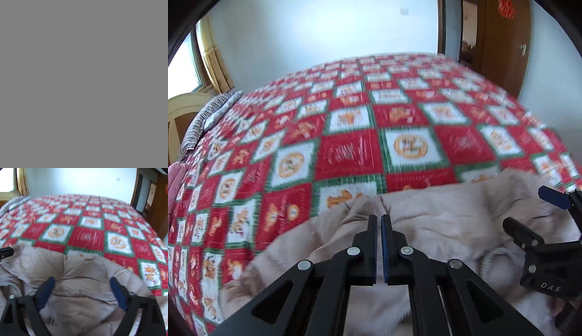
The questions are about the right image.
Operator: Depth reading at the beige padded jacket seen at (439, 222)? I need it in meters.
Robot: 0.125 m.
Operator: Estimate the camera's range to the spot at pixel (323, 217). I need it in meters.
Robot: 0.159 m.
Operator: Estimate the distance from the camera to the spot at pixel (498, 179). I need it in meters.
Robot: 0.157 m.
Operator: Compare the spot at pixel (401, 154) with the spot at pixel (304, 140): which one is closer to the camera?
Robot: The spot at pixel (401, 154).
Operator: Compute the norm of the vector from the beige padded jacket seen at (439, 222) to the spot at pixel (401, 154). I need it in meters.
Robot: 0.128 m.
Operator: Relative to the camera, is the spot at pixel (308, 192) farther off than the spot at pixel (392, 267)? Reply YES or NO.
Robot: YES.
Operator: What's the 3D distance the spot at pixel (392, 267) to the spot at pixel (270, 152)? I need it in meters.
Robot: 0.316 m.
